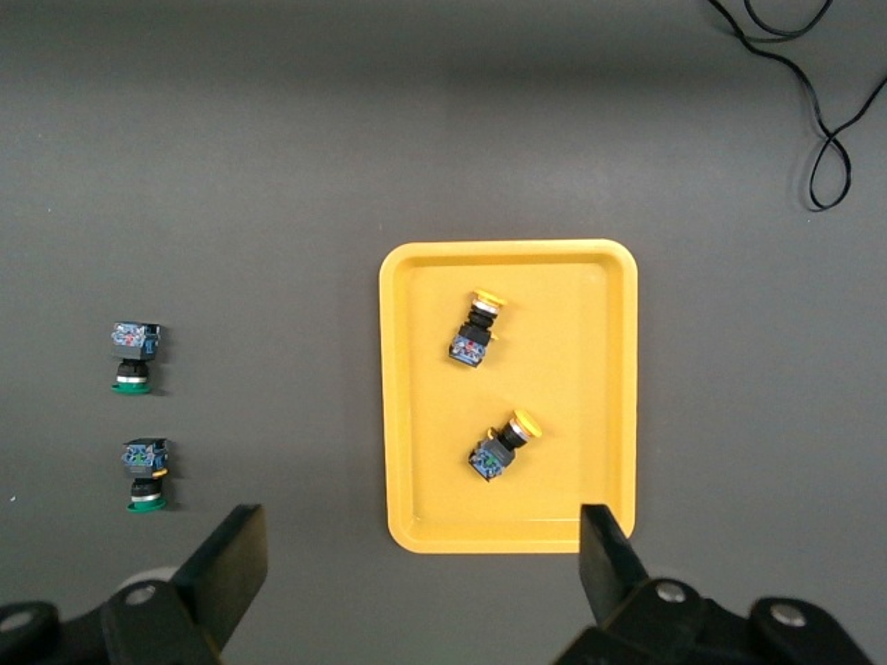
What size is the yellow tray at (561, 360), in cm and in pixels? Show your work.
Physical size ≈ 33.3 cm
Opposite edges: (508, 241), (508, 552)
Size in pixels = 552 - 241 = 311 px
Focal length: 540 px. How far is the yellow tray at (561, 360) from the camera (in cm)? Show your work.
Depth = focal length · physical size / size in pixels = 540 · 33.3 / 311 = 57.8 cm
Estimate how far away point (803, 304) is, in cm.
56.8
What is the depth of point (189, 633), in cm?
8.7
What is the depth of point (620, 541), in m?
0.126
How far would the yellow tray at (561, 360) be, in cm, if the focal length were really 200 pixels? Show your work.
Depth = focal length · physical size / size in pixels = 200 · 33.3 / 311 = 21.4 cm
